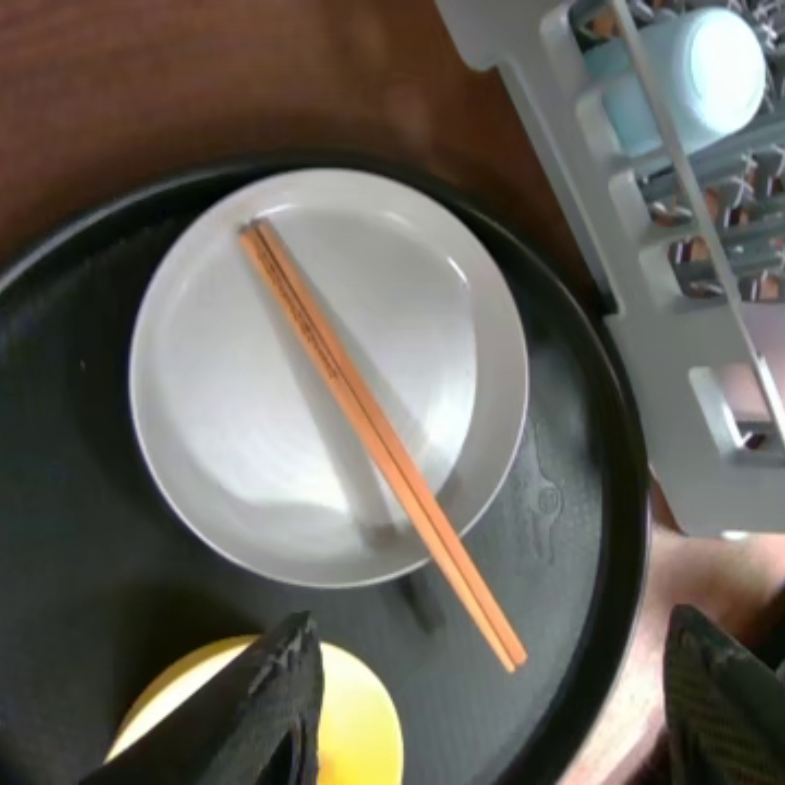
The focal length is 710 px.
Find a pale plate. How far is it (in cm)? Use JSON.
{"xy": [267, 476], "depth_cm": 31.9}
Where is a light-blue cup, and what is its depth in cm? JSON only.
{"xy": [703, 44], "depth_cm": 32.4}
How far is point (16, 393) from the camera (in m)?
0.269
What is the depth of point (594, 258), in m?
0.401
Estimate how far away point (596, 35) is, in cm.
33.1
